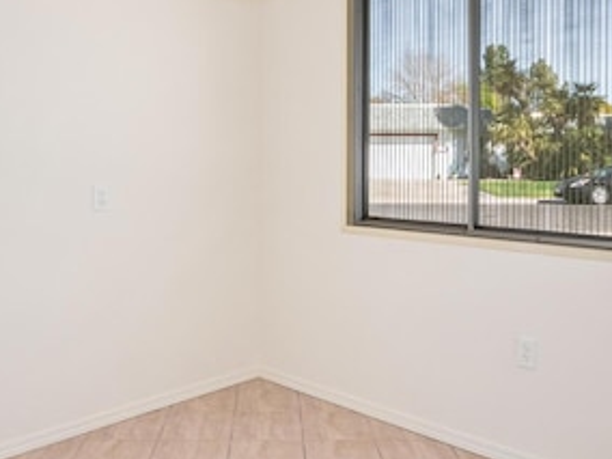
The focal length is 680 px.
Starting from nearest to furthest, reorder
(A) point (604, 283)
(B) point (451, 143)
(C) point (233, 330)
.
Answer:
1. (A) point (604, 283)
2. (B) point (451, 143)
3. (C) point (233, 330)

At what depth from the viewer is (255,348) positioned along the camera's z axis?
392cm

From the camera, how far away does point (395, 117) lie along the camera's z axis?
3392 mm

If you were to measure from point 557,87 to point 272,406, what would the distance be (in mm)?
2017

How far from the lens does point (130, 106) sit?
319 centimetres

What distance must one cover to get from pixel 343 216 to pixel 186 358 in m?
1.10

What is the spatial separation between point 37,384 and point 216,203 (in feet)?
4.13

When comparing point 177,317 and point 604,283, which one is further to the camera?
point 177,317

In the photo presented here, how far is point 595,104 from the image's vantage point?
2.71m

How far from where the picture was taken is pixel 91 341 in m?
3.15

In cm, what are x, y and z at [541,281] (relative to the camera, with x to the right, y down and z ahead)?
(93, 19, 279)

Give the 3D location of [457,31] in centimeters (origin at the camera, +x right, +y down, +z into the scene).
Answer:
(70, -92, 311)

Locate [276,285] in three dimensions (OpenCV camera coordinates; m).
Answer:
(-0.17, 0.30, 3.82)

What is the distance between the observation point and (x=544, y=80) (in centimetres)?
285

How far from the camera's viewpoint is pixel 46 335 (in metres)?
2.96

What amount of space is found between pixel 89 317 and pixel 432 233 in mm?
1614

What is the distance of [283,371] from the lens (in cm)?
382

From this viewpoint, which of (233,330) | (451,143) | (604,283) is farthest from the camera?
(233,330)

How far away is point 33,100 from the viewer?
281 centimetres

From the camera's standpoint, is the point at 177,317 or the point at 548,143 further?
the point at 177,317

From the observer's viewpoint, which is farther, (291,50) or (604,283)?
(291,50)

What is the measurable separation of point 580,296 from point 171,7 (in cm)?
229

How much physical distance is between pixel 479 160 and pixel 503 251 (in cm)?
43
